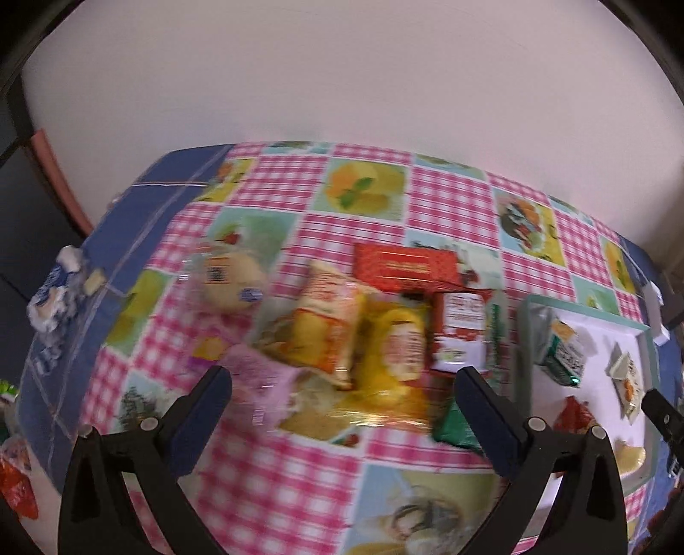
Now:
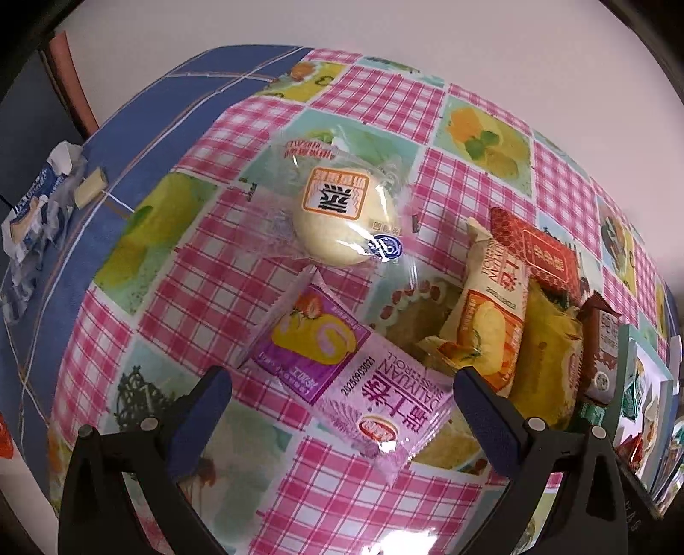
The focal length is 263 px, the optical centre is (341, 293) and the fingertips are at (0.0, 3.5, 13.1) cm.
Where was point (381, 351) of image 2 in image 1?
[241, 354]
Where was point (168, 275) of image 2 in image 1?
[148, 332]
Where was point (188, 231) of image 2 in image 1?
[157, 305]
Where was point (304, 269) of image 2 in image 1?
[213, 316]
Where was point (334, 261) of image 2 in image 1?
[231, 310]
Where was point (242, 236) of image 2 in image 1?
[184, 303]
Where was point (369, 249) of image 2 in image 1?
[241, 298]
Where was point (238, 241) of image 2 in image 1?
[182, 306]
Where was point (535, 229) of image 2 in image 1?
[400, 246]
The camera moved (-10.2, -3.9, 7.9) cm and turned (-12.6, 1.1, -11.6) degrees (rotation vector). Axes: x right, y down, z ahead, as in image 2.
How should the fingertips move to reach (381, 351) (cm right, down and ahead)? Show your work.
Same point in image 1: (241, 354)
Lens distortion: too large to triangulate
Depth by eye ≈ 11.1 cm
Right of the camera = (x - centre x) · depth / focal length = (381 - 341) · 11.1 / 263 = 1.7 cm
Down from the camera = (y - centre y) · depth / focal length = (351 - 293) · 11.1 / 263 = 2.4 cm
Offset = (right, down, depth) - fingertips = (1.7, 2.4, 11.1) - (0.0, 3.5, 13.1) = (1.7, -1.1, -2.0) cm
Between the fingers? maybe
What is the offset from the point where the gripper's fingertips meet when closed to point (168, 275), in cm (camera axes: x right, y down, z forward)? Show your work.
Same point in image 1: (148, 332)
Lens distortion: too large to triangulate
Depth by eye ≈ 14.5 cm
Right of the camera ≈ -11.3 cm
Down from the camera ≈ -1.2 cm
Offset = (right, down, depth) - fingertips = (-11.3, -1.2, 14.5) - (0.0, 3.5, 13.1) = (-11.3, -4.7, 1.4) cm
Between the fingers? no
